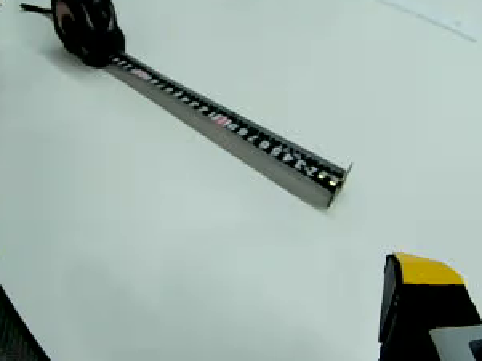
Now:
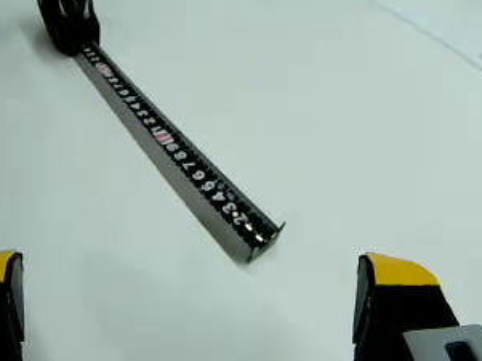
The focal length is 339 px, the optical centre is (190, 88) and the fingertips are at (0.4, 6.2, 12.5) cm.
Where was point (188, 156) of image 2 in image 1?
[249, 131]
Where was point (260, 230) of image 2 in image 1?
[333, 175]
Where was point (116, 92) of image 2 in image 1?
[161, 91]
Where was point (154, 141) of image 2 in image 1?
[215, 126]
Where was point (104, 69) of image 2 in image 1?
[141, 74]
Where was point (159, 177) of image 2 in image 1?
[225, 154]
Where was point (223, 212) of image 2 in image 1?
[297, 169]
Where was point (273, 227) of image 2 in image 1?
[341, 171]
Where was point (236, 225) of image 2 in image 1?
[311, 176]
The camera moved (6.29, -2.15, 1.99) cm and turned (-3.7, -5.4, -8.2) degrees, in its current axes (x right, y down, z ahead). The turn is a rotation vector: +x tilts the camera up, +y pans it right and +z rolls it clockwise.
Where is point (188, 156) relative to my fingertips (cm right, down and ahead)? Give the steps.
Match in image 1: (249, 131)
Lens distortion: small
Corrected for the turn = (249, 131) rotated by (3.7, 5.4, 8.2) degrees = (277, 120)
Parallax in x = 277 − 188 = 89 px
Pixels from centre = 277 − 190 = 87 px
Depth = (focal length × move right − pixels from centre × move ahead) ÷ parallax = (339 × 6.29 − 87 × 1.99) ÷ 89 = (2132.31 − 173.13) ÷ 89 = 1959.18 ÷ 89 = 22.0 cm
Right of the camera = (x − centre x) × depth ÷ focal length = (188 − 190) × 22.0 ÷ 339 = -0.1 cm
Down from the camera = (y − centre y) × depth ÷ focal length = (156 − 88) × 22.0 ÷ 339 = 4.4 cm
Offset = (right, down, depth) − fingertips = (-0.1, 4.4, 22.0) − (0.4, 6.2, 12.5) = (-0.5, -1.8, 9.5) cm
Would closing now pinch that exact spot? no
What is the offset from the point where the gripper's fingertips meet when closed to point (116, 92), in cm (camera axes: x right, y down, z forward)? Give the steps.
Match in image 1: (161, 91)
Lens distortion: small
Corrected for the turn = (161, 91) rotated by (3.7, 5.4, 8.2) degrees = (194, 67)
Parallax in x = 194 − 116 = 78 px
Pixels from centre = 194 − 190 = 4 px
Depth = (focal length × move right − pixels from centre × move ahead) ÷ parallax = (339 × 6.29 − 4 × 1.99) ÷ 78 = (2132.31 − 7.96) ÷ 78 = 2124.35 ÷ 78 = 27.2 cm
Right of the camera ≈ -6.1 cm
Down from the camera ≈ 0.3 cm
Offset = (right, down, depth) − fingertips = (-6.1, 0.3, 27.2) − (0.4, 6.2, 12.5) = (-6.5, -5.9, 14.7) cm
Would closing now pinch that exact spot? no
